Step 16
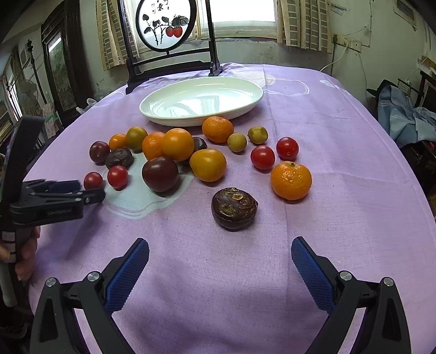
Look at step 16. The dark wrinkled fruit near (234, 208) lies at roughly 14.5 centimeters from the camera.
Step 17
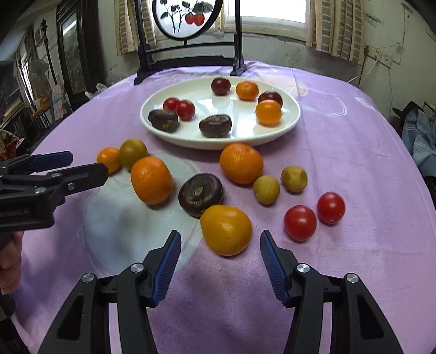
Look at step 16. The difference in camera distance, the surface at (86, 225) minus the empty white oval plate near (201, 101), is -19.5 centimeters.
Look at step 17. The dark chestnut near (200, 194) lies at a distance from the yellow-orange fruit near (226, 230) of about 4.8 centimeters.
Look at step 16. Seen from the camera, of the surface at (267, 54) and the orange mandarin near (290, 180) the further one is the surface at (267, 54).
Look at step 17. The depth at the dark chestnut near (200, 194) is 15.4 centimeters.
